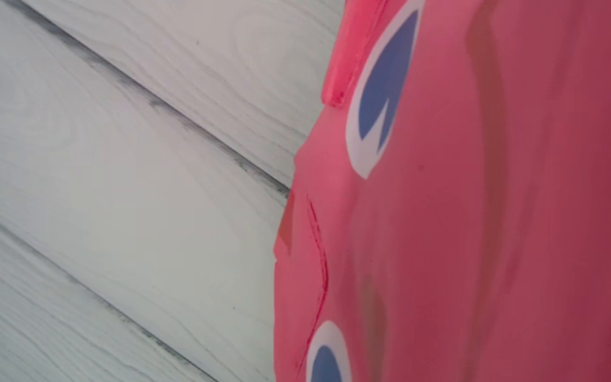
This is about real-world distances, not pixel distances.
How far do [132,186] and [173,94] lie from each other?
2.74 inches

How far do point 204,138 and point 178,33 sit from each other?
67 millimetres

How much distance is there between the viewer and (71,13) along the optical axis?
0.30 meters

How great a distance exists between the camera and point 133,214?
13.75 inches

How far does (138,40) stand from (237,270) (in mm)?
168

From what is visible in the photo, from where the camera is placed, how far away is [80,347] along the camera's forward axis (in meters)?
0.38

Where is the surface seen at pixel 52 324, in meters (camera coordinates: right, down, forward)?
(-0.182, 0.092, 0.376)

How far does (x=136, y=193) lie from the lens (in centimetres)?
34.4

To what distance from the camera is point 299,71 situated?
0.32 m

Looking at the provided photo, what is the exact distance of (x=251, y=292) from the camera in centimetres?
37.7

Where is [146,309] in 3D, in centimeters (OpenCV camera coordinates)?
(-11.6, 8.4, 37.2)

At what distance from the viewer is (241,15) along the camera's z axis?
1.008 feet

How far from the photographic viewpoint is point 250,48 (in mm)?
313

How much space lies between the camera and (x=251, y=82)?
12.57 inches

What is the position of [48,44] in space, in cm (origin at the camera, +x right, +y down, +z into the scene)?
(-15.5, -8.6, 31.2)
